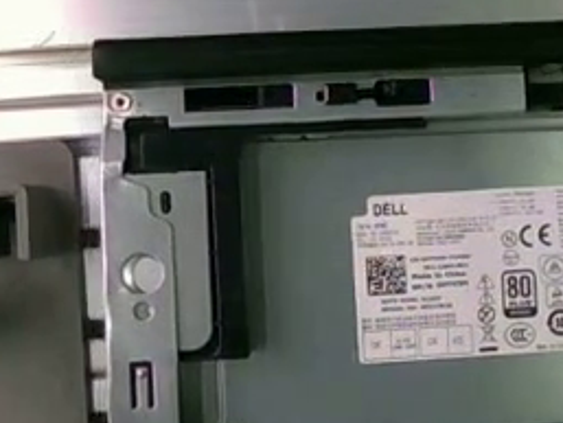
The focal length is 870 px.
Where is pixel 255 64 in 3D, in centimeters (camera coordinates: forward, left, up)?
(20.9, 0.6, 3.6)

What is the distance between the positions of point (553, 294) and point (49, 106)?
24.1cm

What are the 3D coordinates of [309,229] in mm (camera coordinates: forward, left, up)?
(220, -7, -4)

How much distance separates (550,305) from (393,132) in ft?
0.197

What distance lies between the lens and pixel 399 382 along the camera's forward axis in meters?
0.221

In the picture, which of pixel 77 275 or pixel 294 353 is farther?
pixel 77 275

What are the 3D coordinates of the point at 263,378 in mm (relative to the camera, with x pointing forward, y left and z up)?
(221, 4, -42)

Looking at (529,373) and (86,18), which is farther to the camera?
(86,18)

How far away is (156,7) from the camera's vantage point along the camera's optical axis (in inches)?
14.86

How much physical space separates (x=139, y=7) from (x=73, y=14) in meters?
0.029

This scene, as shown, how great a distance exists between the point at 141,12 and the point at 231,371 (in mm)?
208

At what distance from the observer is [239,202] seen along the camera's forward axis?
0.210 metres

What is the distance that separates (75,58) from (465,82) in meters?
0.217

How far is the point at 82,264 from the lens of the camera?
14.83 inches

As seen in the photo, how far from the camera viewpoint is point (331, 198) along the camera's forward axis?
220 millimetres

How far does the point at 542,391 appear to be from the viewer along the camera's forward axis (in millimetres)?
222

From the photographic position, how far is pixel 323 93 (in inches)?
8.26

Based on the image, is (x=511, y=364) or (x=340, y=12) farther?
(x=340, y=12)

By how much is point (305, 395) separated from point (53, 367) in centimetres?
18.5

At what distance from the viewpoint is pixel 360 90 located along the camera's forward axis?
0.210 metres

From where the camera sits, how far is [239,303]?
0.210 meters
